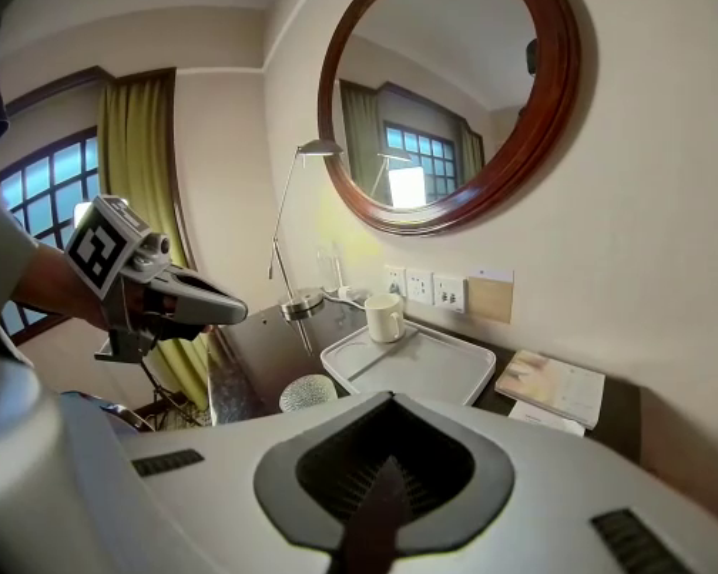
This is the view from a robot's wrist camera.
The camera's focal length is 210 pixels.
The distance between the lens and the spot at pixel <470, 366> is 0.355 m.
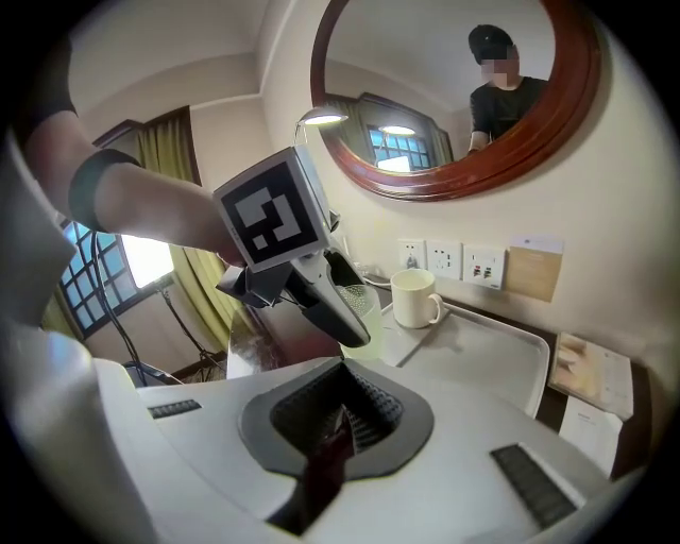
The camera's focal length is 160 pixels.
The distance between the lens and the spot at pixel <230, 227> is 0.109 m.
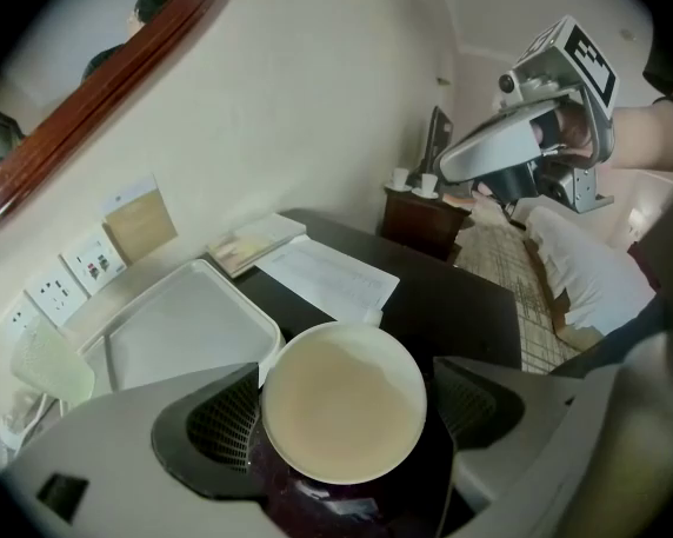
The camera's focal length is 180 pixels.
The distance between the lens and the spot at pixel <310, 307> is 0.226 m.
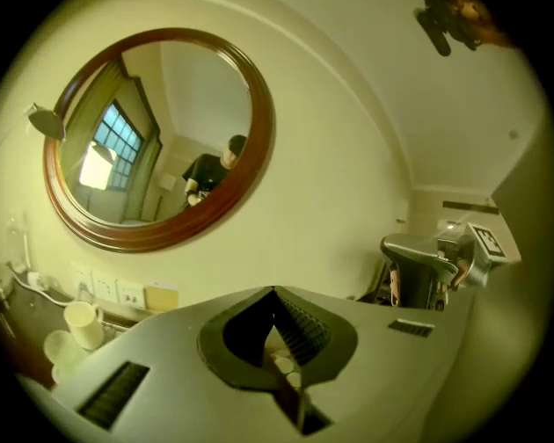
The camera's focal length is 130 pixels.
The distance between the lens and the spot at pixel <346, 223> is 0.695 m.
